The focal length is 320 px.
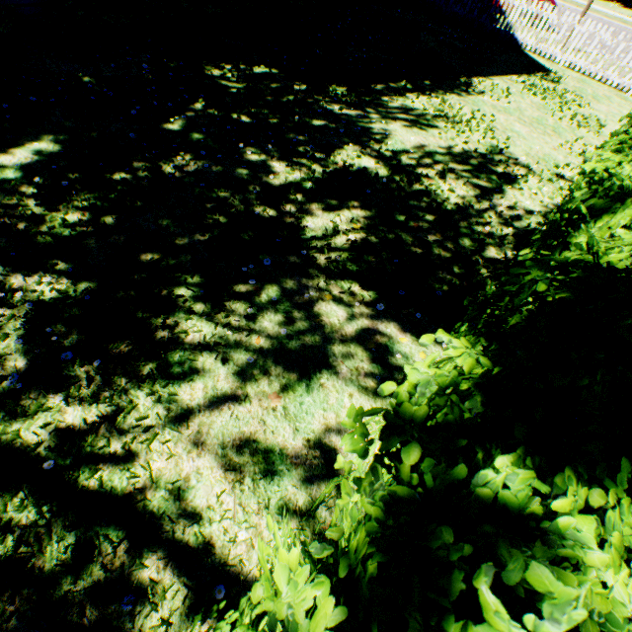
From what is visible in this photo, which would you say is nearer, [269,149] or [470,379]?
[470,379]

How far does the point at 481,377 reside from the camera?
2061 mm

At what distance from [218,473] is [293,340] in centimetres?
156

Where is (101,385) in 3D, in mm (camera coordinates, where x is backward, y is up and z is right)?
(-3117, -687, -2119)

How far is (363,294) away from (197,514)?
2.97 meters

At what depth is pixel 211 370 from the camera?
3.37 metres

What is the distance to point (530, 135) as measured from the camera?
7898 mm

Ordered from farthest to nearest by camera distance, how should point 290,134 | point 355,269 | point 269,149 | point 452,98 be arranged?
point 452,98 > point 290,134 > point 269,149 > point 355,269

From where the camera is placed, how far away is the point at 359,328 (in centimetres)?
395

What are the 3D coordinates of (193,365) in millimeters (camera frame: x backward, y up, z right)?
(-3367, -531, -1310)

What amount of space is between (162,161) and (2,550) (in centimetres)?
507

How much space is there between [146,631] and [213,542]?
0.63 meters

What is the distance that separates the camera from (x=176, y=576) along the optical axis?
2.44 meters

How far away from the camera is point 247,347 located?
3.58 meters

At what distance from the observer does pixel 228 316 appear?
12.3 ft

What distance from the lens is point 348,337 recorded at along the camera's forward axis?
386cm

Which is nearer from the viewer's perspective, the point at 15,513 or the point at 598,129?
the point at 15,513

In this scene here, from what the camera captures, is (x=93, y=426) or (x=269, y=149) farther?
(x=269, y=149)

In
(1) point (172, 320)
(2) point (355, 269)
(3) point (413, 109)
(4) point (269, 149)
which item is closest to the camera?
(1) point (172, 320)

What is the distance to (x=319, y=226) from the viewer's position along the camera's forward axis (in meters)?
4.88

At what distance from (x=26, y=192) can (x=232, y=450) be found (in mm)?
4599

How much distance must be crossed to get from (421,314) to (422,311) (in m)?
0.06

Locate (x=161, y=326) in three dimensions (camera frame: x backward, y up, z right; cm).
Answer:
(-348, -11, -170)
